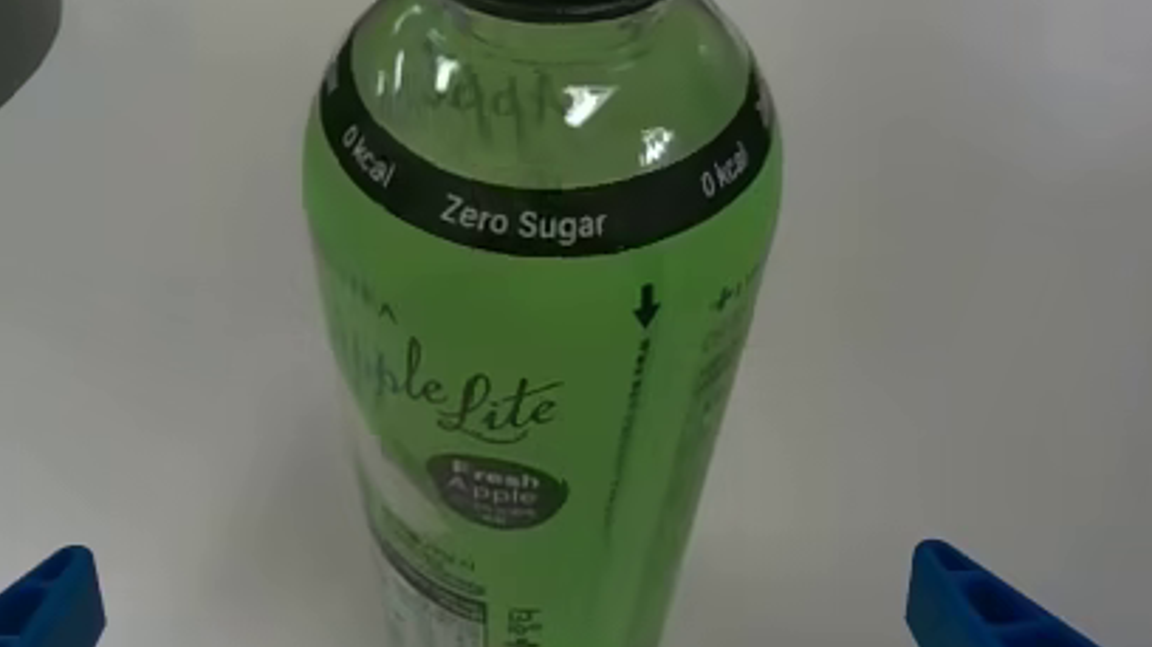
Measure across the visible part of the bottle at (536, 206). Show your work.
Actual span ≈ 5.9 cm
Opposite edges: (305, 147), (764, 264)
Span in the image = √((764 − 305)² + (264 − 147)²) = 474 px
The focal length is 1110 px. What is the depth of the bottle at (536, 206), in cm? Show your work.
Distance = focal length × actual span ÷ span in the image = 1110 × 5.9 ÷ 474 = 13.8 cm
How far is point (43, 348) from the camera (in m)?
0.31
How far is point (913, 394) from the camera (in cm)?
30.4
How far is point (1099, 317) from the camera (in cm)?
32.2
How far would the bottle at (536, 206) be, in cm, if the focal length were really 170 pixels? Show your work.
Distance = focal length × actual span ÷ span in the image = 170 × 5.9 ÷ 474 = 2.1 cm
